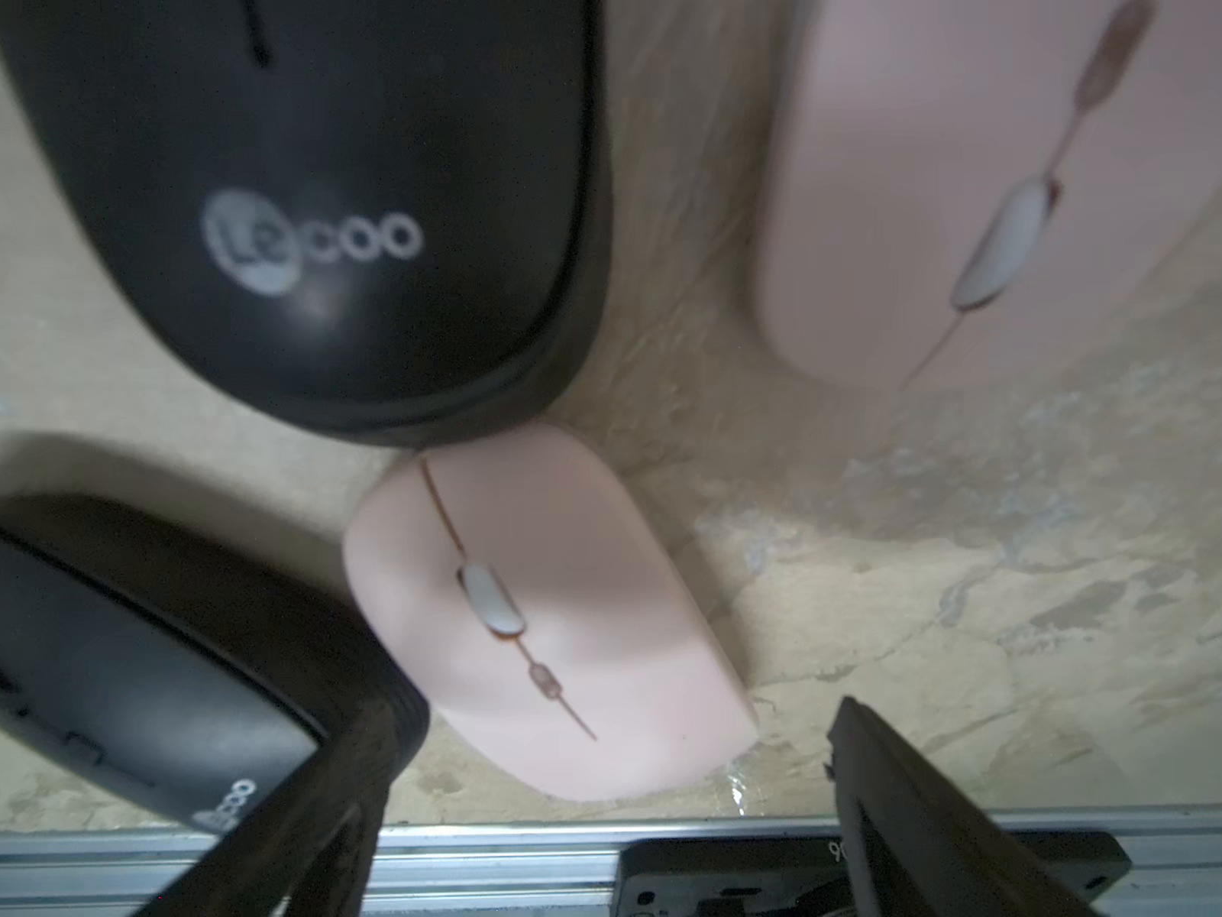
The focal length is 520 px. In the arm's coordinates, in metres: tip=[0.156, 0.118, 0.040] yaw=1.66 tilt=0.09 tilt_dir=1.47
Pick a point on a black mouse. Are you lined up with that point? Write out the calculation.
Black mouse: at (176, 670)
Going straight down, the gripper lands at: (612, 711)
Error right in the image ~ -0.077 m
Error up in the image ~ 0.016 m
Image right, in the arm's axes = (cos(yaw), sin(yaw)) = (cos(1.66), sin(1.66)) = (-0.089, 0.996)
Image up, in the arm's axes = (-sin(yaw), cos(yaw)) = (-0.996, -0.089)
Move = error right * image right + error up * image up = -0.077 * (-0.089, 0.996) + 0.016 * (-0.996, -0.089) = (-0.009, -0.078) m
Goal = tip + move = (0.156, 0.118) + (-0.009, -0.078) = (0.147, 0.040) m
Distance to move = sqrt((-0.009)**2 + (-0.078)**2) = 0.079 m
Lined up (within 0.02 m)? 0.079 >= 0.02, so no
